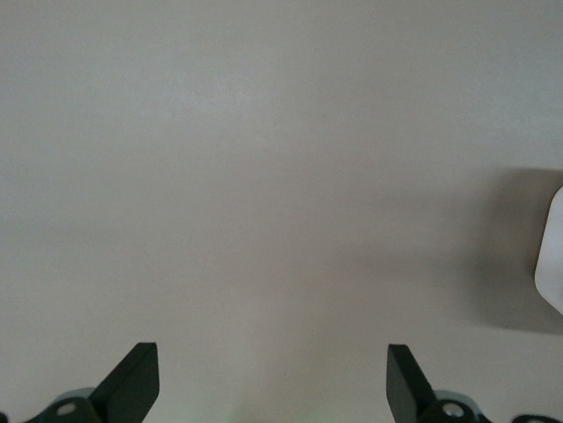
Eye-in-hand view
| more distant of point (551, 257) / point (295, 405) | Point (295, 405). |
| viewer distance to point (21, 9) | 59.8 cm. |
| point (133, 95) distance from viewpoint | 60.4 cm. |
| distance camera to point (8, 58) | 61.4 cm. |
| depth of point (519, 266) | 59.1 cm. |
